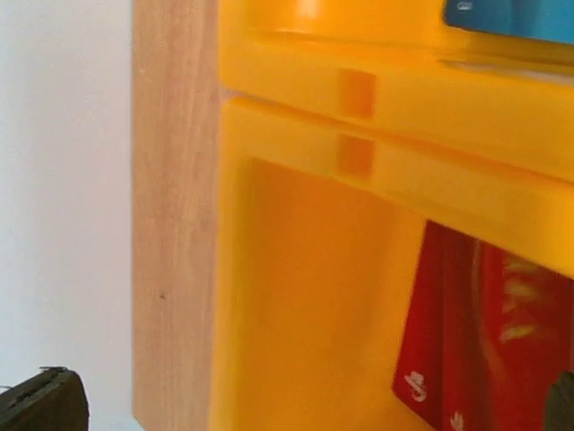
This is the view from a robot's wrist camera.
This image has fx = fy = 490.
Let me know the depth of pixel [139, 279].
31.9 cm.
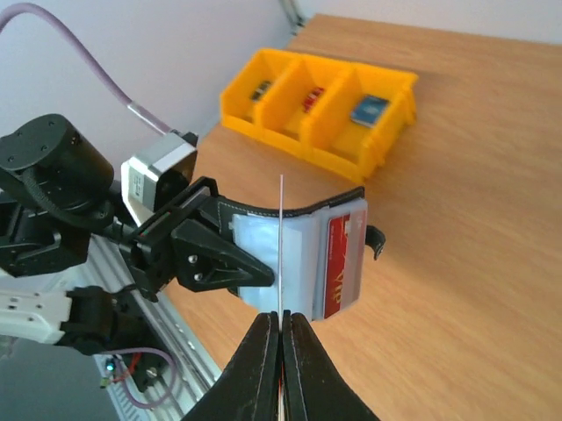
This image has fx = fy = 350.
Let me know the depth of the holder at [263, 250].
24.9 cm.
